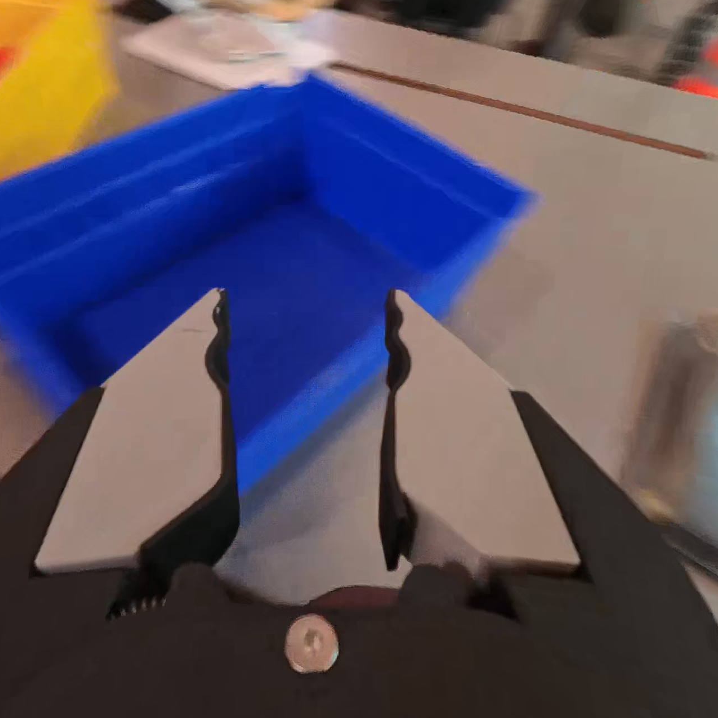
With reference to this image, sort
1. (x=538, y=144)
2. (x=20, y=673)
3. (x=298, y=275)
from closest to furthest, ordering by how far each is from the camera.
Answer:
(x=20, y=673) → (x=298, y=275) → (x=538, y=144)

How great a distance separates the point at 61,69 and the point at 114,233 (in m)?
0.19

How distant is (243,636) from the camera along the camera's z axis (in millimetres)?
51

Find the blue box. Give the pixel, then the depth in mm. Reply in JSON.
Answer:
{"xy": [133, 216], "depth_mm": 295}

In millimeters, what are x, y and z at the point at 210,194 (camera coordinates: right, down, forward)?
(-119, -132, 337)

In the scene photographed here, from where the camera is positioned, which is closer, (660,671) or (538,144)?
(660,671)

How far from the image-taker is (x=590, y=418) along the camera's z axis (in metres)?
0.33

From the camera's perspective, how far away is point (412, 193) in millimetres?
342

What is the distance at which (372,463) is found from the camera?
0.945 ft

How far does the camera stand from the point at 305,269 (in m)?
0.36

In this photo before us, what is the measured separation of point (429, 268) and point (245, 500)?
22.9 cm

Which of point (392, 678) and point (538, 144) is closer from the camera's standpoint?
point (392, 678)

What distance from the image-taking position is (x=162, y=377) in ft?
0.30

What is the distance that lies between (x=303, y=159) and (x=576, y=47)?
2.89 meters

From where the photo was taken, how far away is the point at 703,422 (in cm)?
33.3

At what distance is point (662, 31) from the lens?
282.5 centimetres

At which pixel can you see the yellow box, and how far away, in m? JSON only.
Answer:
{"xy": [51, 100], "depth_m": 0.340}

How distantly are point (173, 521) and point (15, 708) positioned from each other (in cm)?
2.5

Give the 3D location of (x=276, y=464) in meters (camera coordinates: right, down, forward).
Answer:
(-0.052, 0.061, 0.268)
